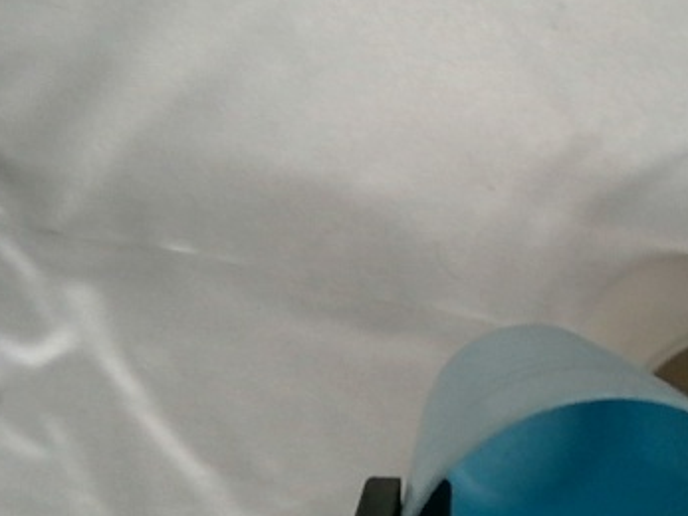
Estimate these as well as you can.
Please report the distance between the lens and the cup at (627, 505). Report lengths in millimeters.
Somewhere near 197mm.
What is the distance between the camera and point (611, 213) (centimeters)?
Approximately 32.0cm.
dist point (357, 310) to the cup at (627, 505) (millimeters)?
It comes to 173mm.
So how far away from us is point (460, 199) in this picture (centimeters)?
32.8cm or so.
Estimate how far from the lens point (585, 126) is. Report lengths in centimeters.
Its depth is about 31.1cm.
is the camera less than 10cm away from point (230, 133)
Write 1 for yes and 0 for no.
0
